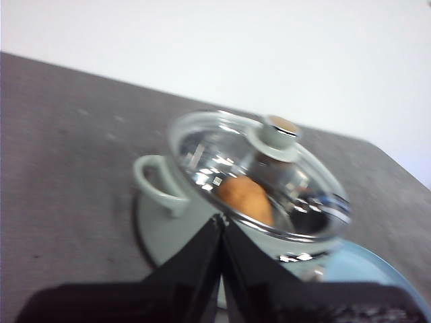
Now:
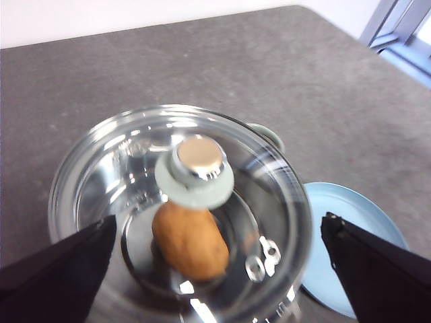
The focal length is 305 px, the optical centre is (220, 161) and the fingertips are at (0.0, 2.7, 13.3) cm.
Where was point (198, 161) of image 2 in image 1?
[280, 126]
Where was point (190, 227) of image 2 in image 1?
[250, 191]
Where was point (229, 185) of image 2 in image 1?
[294, 156]
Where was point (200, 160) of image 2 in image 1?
[282, 126]
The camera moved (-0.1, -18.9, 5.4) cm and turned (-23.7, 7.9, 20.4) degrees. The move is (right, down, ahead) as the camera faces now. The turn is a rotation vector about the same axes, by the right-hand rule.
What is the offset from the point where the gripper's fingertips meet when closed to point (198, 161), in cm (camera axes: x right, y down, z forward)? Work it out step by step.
Match in image 1: (280, 126)
Lens distortion: small
With the camera's turn undone = (280, 126) rotated by (23.7, -7.9, -20.4) degrees = (201, -27)
Parallax in y = -27 - 161 = -188 px
Pixels from centre = -27 - 161 = -188 px
Depth = (focal length · move down - pixels from centre · move ahead) / parallax = (305 · (-18.9) - (-188) · 5.4) / (-188) = (-5764.5 - (-1015.2)) / (-188) = -4749.3 / (-188) = 25.3 cm
Right of the camera = (x - centre x) · depth / focal length = (198 - 220) · 25.3 / 305 = -1.8 cm
Down from the camera = (y - centre y) · depth / focal length = (161 - 161) · 25.3 / 305 = 0.0 cm
From the fingertips = (right, down, depth) - fingertips = (-1.8, 0.0, 25.3) - (0.0, 2.7, 13.3) = (-1.8, -2.7, 12.0) cm
Between the fingers? no
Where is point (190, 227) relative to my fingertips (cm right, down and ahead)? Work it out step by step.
Match in image 1: (250, 191)
Lens distortion: small
With the camera's turn undone = (250, 191) rotated by (23.7, -7.9, -20.4) degrees = (194, 59)
Parallax in y = 59 - 227 = -168 px
Pixels from centre = 59 - 161 = -102 px
Depth = (focal length · move down - pixels from centre · move ahead) / parallax = (305 · (-18.9) - (-102) · 5.4) / (-168) = (-5764.5 - (-550.8)) / (-168) = -5213.7 / (-168) = 31.0 cm
Right of the camera = (x - centre x) · depth / focal length = (190 - 220) · 31.0 / 305 = -3.0 cm
Down from the camera = (y - centre y) · depth / focal length = (227 - 161) · 31.0 / 305 = 6.7 cm
From the fingertips = (right, down, depth) - fingertips = (-3.0, 6.7, 31.0) - (0.0, 2.7, 13.3) = (-3.0, 4.0, 17.7) cm
Between the fingers? no
